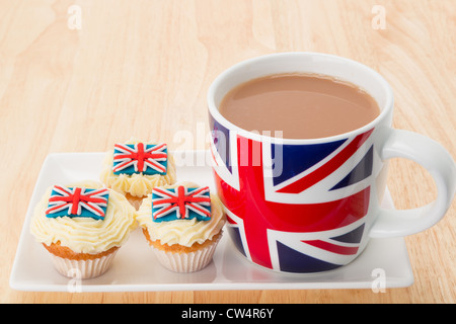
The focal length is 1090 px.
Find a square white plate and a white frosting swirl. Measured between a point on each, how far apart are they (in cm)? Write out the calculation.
Square white plate: at (214, 275), depth ≈ 57.7 cm
White frosting swirl: at (85, 226), depth ≈ 56.9 cm
Difference across the image ≈ 7.2 cm
Depth difference = 57.7 - 56.9 = 0.8 cm
Total distance = √(difference across the image² + depth difference²) = √(7.2² + 0.8²) = 7.2 cm
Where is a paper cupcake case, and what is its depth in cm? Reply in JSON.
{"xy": [186, 258], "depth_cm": 57.2}
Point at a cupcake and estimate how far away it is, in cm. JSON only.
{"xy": [82, 227], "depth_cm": 56.8}
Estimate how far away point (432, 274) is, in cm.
60.1
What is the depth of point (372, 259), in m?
0.584
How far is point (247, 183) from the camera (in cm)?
55.2
